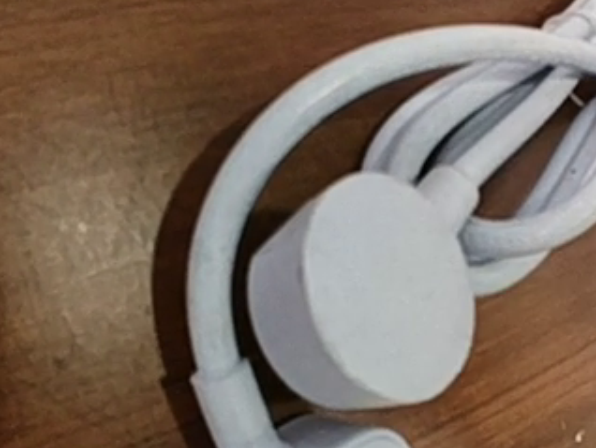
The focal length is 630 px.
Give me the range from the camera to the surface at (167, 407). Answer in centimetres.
11.0
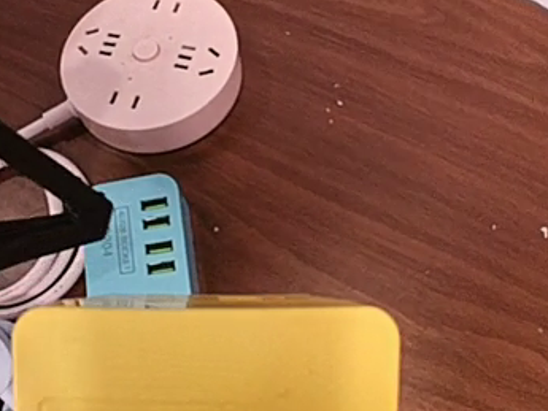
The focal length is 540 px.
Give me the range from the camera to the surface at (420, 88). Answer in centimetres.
30.7
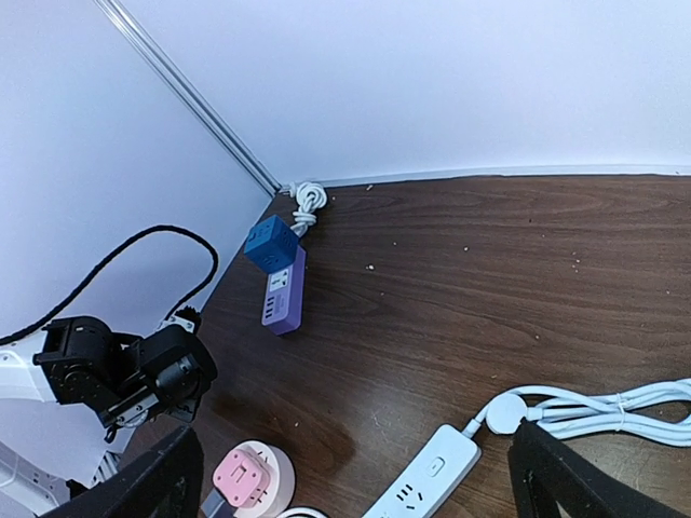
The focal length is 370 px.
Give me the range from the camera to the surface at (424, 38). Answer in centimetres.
40.5
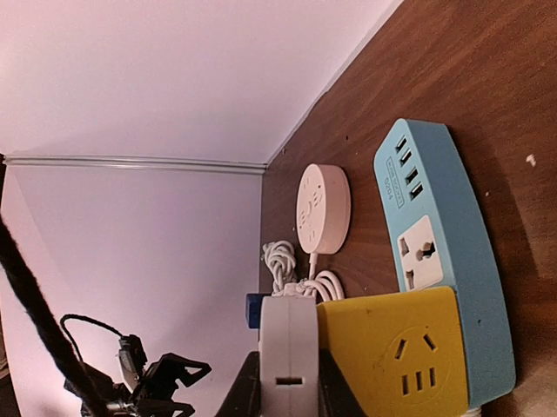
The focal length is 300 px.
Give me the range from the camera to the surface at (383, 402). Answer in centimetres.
8.1
